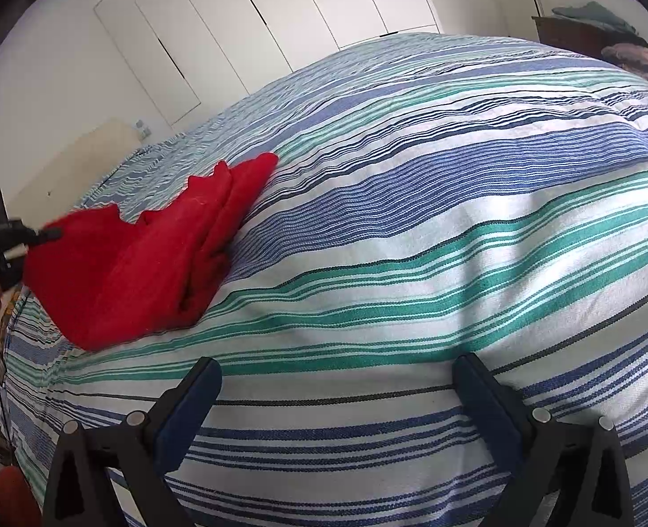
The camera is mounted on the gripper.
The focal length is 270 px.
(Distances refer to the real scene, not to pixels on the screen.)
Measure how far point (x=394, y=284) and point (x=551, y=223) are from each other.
The distance is about 7.5 cm.

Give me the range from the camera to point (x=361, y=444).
7.0 cm, roughly.

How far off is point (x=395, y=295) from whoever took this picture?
10.2 cm or so.

